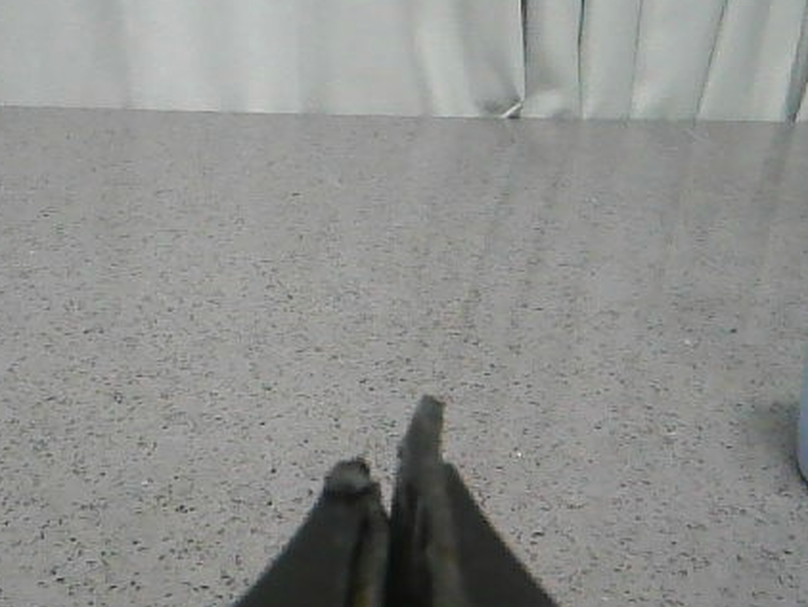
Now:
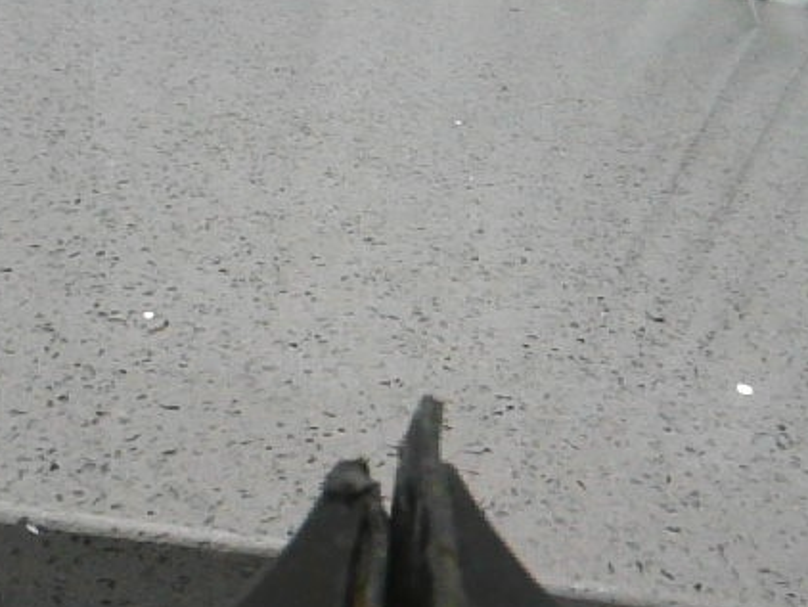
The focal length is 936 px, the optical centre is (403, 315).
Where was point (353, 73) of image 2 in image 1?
[156, 315]
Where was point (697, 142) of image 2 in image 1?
[455, 314]
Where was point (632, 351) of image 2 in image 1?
hidden
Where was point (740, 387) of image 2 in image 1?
hidden
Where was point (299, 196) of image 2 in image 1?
[119, 475]
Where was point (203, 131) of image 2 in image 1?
[30, 424]
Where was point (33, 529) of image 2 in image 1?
out of view
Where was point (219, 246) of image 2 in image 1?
[55, 552]
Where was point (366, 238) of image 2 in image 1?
[179, 506]
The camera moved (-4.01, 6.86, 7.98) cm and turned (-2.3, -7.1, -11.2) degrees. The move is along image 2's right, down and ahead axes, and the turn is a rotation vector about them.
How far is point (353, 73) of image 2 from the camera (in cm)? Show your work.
In image 1: (156, 315)
Lens distortion: small
Corrected for the turn = (156, 315) rotated by (2.3, 7.1, 11.2) degrees = (284, 242)
Parallax in y = 242 − 73 = 169 px
Pixels from centre = 242 − 315 = -73 px
Depth = (focal length × move down − pixels from centre × move ahead) ÷ parallax = (936 × 6.86 − (-73) × 7.98) ÷ 169 = (6420.96 − (-582.54)) ÷ 169 = 7003.5 ÷ 169 = 41.4 cm
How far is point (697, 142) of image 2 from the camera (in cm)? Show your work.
In image 1: (455, 314)
Lens distortion: small
Corrected for the turn = (455, 314) rotated by (2.3, 7.1, 11.2) degrees = (575, 298)
Parallax in y = 298 − 142 = 156 px
Pixels from centre = 298 − 315 = -17 px
Depth = (focal length × move down − pixels from centre × move ahead) ÷ parallax = (936 × 6.86 − (-17) × 7.98) ÷ 156 = (6420.96 − (-135.66)) ÷ 156 = 6556.62 ÷ 156 = 42.0 cm
